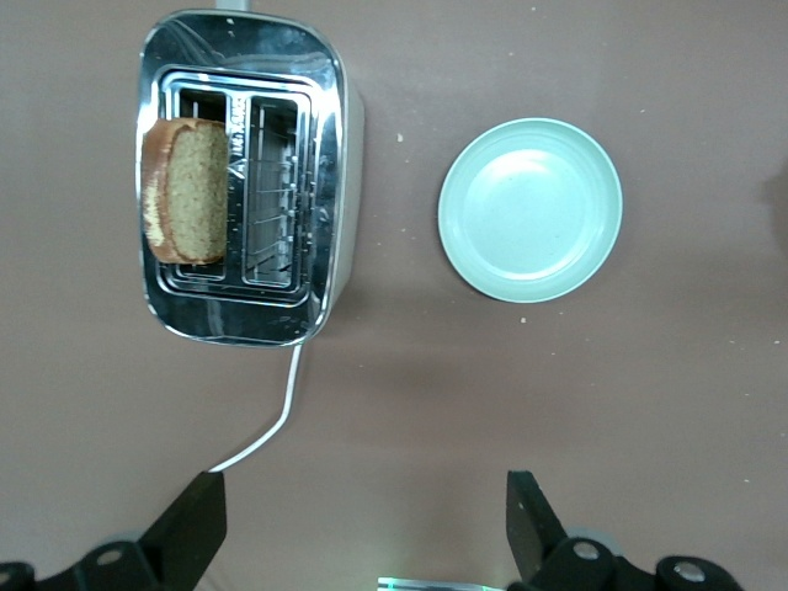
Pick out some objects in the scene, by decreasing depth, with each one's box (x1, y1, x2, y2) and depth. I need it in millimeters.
turquoise plate: [438, 118, 623, 303]; 532 mm
silver toaster: [137, 10, 363, 346]; 348 mm
bread slice: [142, 118, 229, 265]; 326 mm

